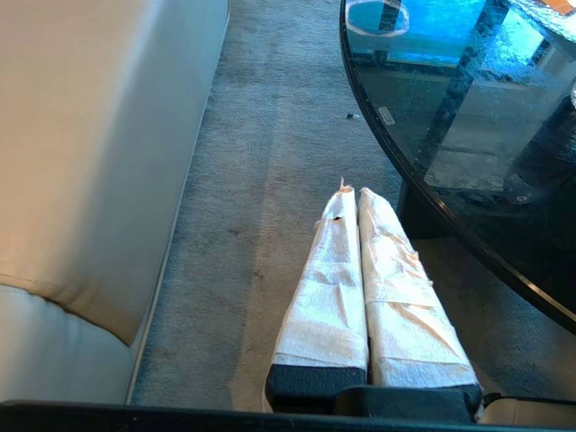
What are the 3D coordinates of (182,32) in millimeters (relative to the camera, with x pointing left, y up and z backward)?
(160, 279, -608)

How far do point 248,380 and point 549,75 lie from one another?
643 mm

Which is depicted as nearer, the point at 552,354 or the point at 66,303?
the point at 66,303

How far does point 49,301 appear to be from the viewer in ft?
1.173

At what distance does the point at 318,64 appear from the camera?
1106mm

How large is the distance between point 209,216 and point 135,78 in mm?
419

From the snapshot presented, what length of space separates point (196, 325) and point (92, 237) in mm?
388

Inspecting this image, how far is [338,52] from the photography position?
1.134 m

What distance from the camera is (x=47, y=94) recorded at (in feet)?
1.382

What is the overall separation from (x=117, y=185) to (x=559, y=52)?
1.816 ft

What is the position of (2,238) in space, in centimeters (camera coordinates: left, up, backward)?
(24.1, -1.9, -34.7)

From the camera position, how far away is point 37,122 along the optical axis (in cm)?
40.4

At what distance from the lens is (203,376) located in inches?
27.05

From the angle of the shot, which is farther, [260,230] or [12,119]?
[260,230]

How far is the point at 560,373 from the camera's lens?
26.75 inches

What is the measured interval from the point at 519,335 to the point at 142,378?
2.305 ft

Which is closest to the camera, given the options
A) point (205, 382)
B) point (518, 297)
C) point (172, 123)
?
point (172, 123)

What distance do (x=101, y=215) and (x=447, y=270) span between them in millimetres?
652

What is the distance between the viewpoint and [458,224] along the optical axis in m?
0.341

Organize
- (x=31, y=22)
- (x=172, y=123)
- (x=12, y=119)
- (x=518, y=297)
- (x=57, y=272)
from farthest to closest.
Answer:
(x=518, y=297) > (x=172, y=123) > (x=31, y=22) > (x=12, y=119) > (x=57, y=272)

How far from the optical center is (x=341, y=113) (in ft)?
3.312

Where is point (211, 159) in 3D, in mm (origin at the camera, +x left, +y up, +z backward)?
(177, 131, -929)

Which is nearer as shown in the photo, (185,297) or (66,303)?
(66,303)
